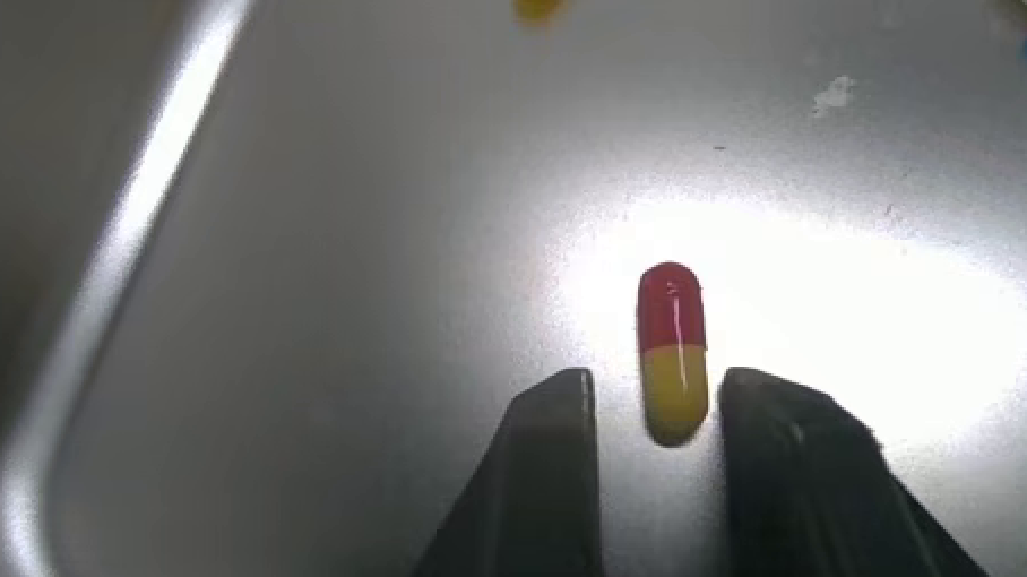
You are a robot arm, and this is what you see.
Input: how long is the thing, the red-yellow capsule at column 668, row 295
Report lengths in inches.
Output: 0.8 inches
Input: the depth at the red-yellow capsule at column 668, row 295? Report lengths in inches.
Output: 4.1 inches
